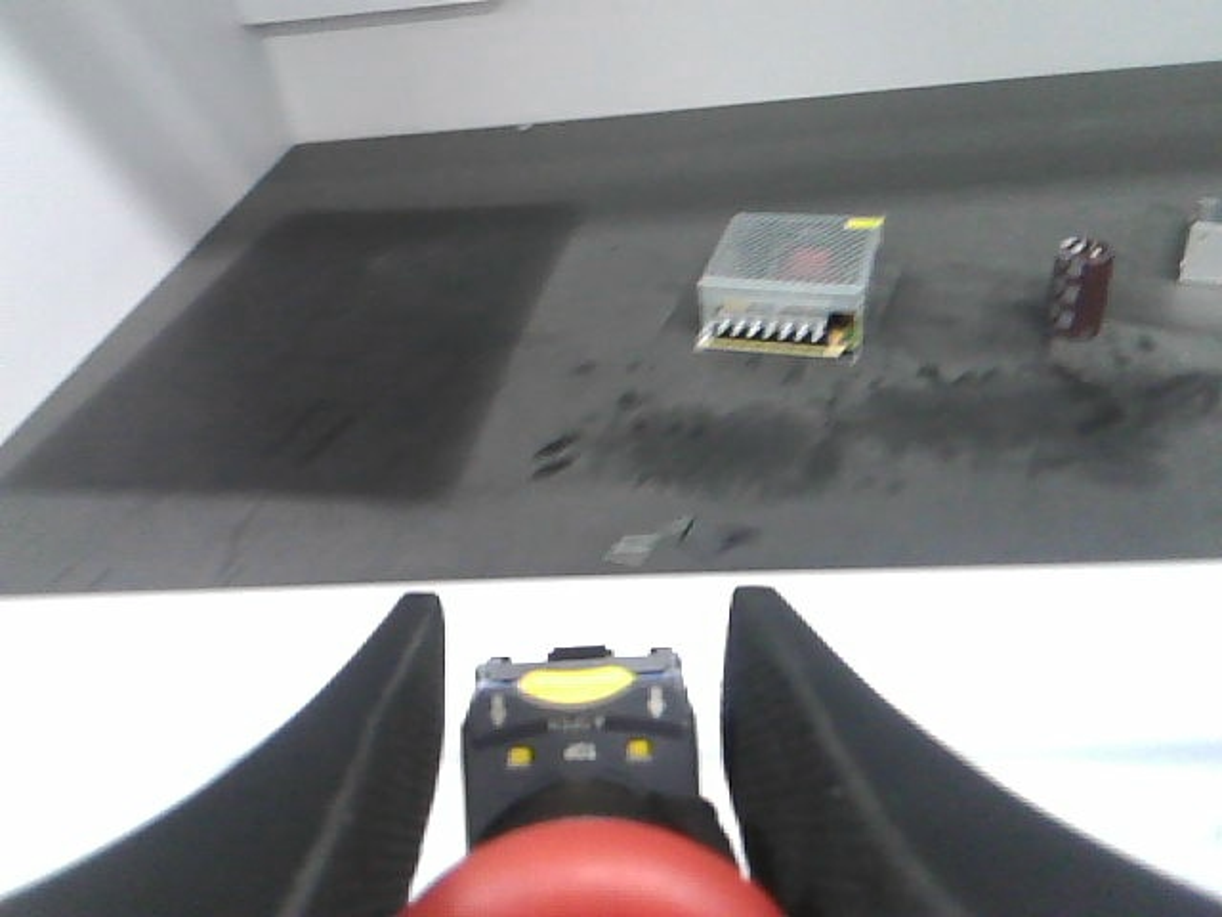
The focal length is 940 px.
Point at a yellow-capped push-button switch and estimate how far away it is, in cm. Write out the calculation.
Position in the image: (554, 686)
Opposite edges: (520, 689), (631, 682)
Apparent size = √((631 - 520)² + (689 - 682)²) = 111 px
Physical size ≈ 1.3 cm
Depth = focal length × physical size / apparent size = 940 × 1.3 / 111 = 11.0 cm
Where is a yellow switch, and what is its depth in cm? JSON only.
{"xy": [638, 746], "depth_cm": 10.2}
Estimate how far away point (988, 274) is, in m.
0.638
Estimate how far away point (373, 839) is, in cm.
7.8
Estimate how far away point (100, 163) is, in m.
0.723
